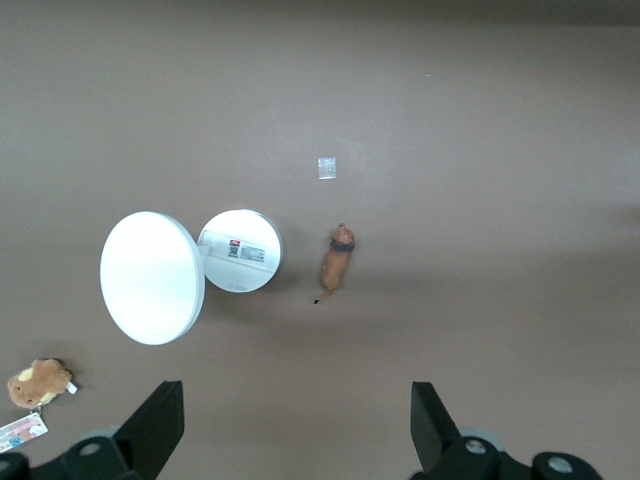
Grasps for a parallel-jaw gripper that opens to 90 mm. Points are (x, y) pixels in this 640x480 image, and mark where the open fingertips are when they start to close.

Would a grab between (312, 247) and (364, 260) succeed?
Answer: Yes

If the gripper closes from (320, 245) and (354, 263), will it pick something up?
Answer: Yes

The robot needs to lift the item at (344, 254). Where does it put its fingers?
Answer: [[320, 251], [356, 261]]

